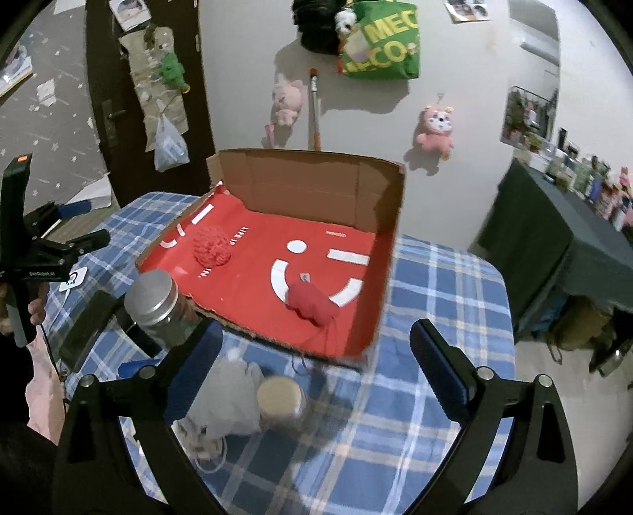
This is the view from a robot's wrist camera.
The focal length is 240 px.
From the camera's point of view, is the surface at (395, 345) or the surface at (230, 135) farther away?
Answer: the surface at (230, 135)
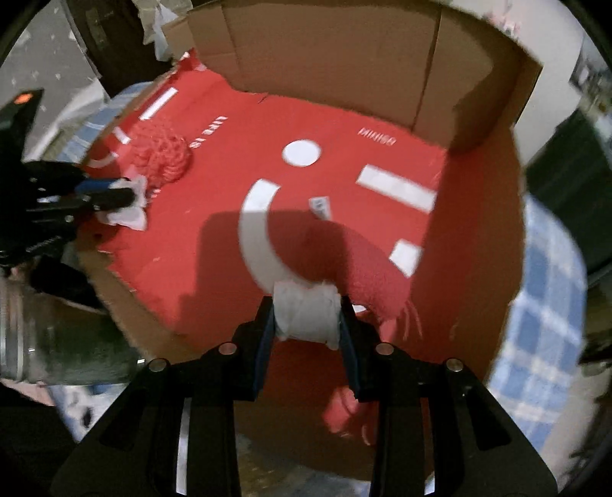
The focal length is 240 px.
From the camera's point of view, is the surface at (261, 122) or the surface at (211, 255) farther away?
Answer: the surface at (261, 122)
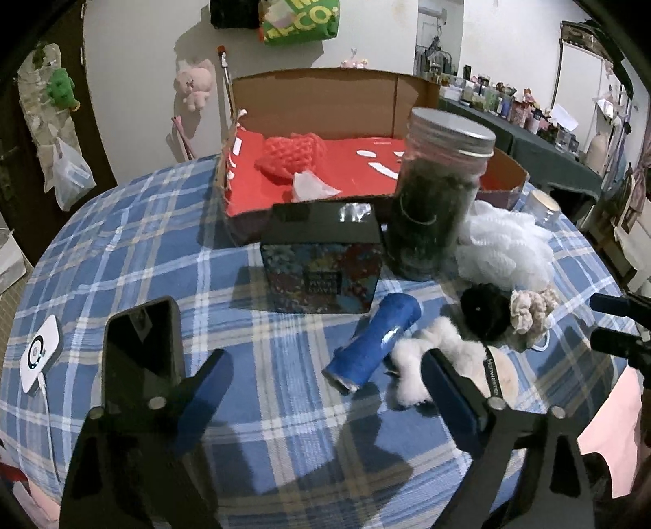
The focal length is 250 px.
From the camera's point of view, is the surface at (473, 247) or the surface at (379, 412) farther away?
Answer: the surface at (473, 247)
